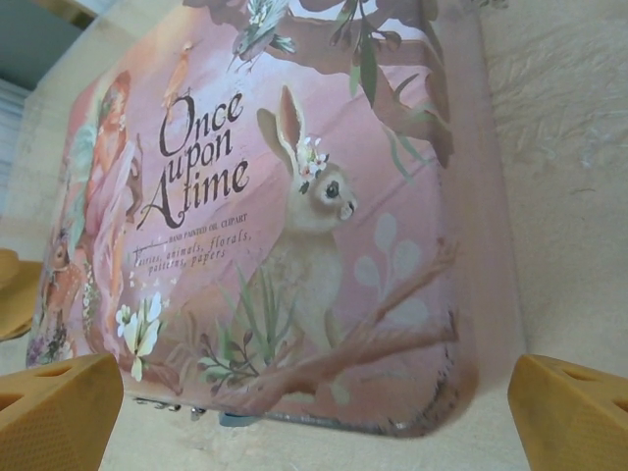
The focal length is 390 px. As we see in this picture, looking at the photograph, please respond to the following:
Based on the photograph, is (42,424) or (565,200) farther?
(565,200)

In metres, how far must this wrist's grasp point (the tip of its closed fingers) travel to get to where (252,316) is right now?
0.026

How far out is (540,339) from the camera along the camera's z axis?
0.455 feet

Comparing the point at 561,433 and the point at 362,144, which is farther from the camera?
the point at 362,144

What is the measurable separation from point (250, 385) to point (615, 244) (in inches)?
5.06

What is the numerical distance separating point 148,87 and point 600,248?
202 mm

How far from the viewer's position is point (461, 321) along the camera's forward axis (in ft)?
0.256

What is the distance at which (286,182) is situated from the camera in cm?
11.2

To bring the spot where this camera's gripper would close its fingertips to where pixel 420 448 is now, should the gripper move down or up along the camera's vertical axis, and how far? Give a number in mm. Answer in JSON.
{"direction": "down", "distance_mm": 54}

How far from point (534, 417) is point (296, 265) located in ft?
0.214

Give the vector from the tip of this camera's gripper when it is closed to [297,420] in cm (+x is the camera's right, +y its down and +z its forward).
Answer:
(-0.4, 1.2, 0.0)

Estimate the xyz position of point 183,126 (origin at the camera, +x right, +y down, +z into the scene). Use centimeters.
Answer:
(-5.3, -4.4, 15.7)

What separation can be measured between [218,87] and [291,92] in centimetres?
4.2

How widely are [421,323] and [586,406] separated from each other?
0.104 feet

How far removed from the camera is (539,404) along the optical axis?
83mm

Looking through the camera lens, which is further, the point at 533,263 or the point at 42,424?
the point at 533,263

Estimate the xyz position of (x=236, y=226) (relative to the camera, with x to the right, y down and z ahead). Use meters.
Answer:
(-0.024, -0.002, 0.122)

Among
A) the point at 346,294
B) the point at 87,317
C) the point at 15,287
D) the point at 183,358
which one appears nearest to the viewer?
the point at 346,294

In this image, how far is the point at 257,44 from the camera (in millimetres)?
135

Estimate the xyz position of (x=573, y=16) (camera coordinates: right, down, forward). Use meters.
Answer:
(0.104, -0.086, 0.153)

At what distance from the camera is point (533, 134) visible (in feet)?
0.504

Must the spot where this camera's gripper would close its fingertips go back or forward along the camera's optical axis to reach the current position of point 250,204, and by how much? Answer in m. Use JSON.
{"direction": "forward", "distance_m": 0.026}

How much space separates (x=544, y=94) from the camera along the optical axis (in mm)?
154

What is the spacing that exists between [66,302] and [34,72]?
0.757 meters

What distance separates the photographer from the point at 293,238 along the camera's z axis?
0.348 feet

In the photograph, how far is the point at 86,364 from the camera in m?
0.084

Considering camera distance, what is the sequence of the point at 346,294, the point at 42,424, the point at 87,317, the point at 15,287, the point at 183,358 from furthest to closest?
the point at 15,287 → the point at 87,317 → the point at 183,358 → the point at 346,294 → the point at 42,424
